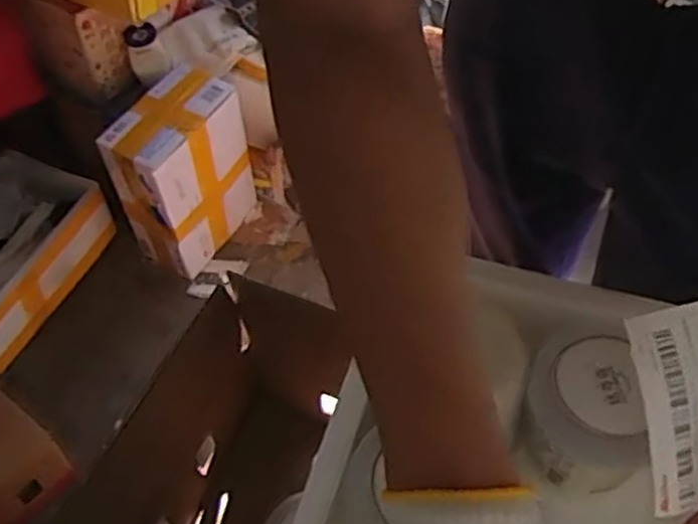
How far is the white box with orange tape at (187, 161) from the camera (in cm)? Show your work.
Endpoints: (146, 91), (215, 255)
True size ≈ 29.7 cm
Size in the image = √((215 - 146)² + (255 - 91)²) = 178 px
Focal length ≈ 740 px
Depth = focal length × true size / size in the image = 740 × 29.7 / 178 = 123.5 cm
